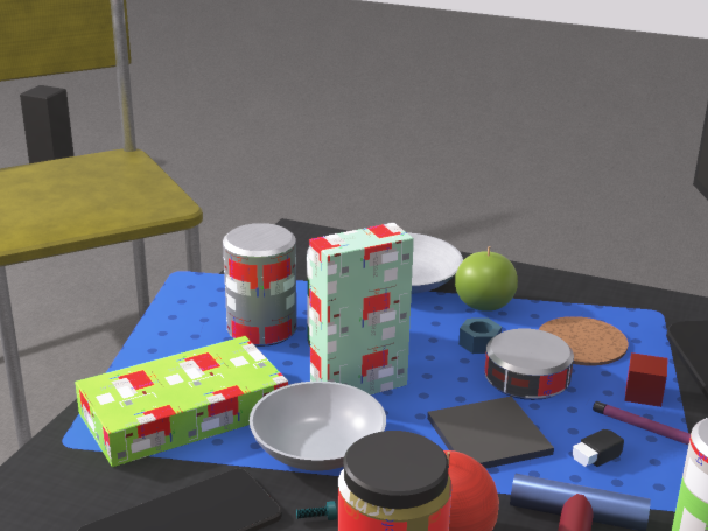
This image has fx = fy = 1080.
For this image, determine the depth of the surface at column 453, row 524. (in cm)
Around 79.9 cm.
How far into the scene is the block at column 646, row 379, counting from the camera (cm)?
It's about 102.2 cm away.
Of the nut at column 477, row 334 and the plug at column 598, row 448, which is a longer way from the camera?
The more distant is the nut.
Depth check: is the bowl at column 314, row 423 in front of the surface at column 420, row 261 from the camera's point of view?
Yep
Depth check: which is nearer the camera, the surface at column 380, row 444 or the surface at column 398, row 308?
Closer: the surface at column 380, row 444
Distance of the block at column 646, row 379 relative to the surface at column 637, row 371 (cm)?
Around 1.2 cm, point to point.
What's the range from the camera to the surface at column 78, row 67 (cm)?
About 230.5 cm.
